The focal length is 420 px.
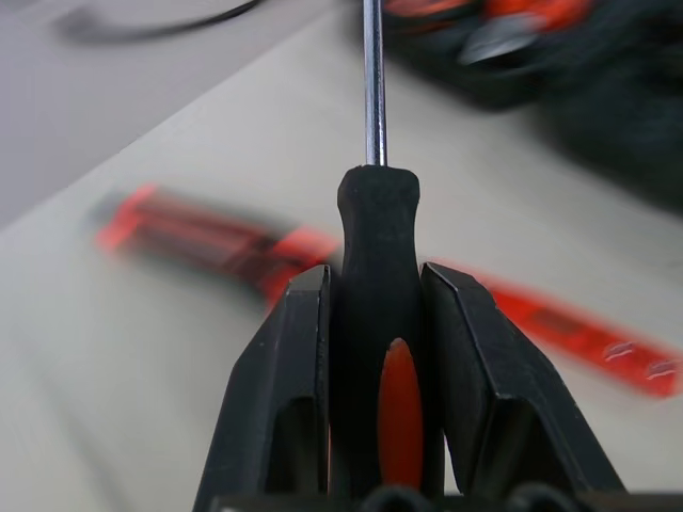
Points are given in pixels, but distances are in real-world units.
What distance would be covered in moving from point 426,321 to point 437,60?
0.209 meters

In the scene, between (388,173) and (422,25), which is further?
(422,25)

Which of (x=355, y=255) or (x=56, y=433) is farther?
(x=56, y=433)

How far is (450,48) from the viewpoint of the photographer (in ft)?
0.783

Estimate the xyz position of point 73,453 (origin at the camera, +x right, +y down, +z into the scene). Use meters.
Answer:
(-0.103, 0.076, 0.161)

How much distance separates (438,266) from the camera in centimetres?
9.3

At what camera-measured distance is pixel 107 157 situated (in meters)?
0.244

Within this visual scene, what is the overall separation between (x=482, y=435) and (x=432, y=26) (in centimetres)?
24.8

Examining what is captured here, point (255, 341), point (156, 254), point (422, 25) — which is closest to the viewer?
point (255, 341)

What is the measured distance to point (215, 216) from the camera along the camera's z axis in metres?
0.208

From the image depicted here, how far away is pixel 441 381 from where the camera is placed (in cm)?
7.5

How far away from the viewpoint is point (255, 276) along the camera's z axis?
0.187 metres

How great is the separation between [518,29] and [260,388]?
25.0 centimetres

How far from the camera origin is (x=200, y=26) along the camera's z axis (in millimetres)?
311

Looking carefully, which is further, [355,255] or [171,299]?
[171,299]

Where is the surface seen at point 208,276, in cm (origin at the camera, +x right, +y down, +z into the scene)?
(-6.0, 0.8, 19.1)

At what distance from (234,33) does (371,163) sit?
25.1cm

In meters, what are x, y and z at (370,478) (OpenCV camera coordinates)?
(0.005, 0.037, 0.070)

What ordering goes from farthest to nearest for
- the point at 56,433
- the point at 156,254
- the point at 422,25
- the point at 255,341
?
1. the point at 422,25
2. the point at 156,254
3. the point at 56,433
4. the point at 255,341

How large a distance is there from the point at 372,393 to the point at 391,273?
2.4 centimetres

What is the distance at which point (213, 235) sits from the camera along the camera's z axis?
0.202m

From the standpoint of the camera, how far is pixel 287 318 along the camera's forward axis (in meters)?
0.071
